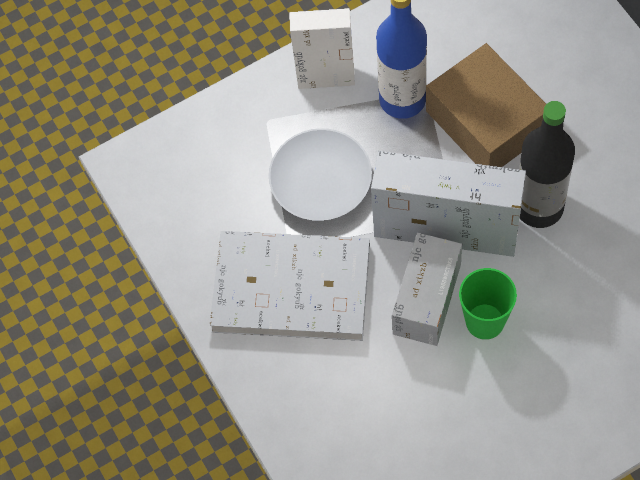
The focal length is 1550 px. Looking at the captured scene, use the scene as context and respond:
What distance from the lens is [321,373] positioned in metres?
2.306

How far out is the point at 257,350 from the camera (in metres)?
2.327

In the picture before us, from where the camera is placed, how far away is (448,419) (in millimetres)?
2265

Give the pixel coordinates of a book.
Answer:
(290, 285)

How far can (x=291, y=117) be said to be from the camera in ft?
8.167

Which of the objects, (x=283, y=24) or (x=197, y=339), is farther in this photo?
(x=283, y=24)

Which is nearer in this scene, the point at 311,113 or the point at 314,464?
the point at 314,464

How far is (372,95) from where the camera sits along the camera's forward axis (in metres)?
2.498

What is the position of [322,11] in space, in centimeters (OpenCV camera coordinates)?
(0.4, -34.8, 236.3)

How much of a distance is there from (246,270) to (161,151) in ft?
0.879

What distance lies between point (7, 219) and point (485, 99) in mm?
1254

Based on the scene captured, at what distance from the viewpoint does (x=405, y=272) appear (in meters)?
2.281

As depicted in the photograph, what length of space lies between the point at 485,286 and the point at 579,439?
0.853 feet

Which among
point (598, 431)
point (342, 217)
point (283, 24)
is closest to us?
point (598, 431)

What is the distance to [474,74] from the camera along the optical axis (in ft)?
7.902

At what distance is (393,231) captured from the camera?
2361 millimetres

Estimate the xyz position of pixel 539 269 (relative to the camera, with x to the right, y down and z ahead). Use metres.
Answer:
(0.334, 0.045, 2.355)

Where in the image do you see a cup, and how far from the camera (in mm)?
[487,301], 2323 mm

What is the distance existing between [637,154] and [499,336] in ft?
1.238
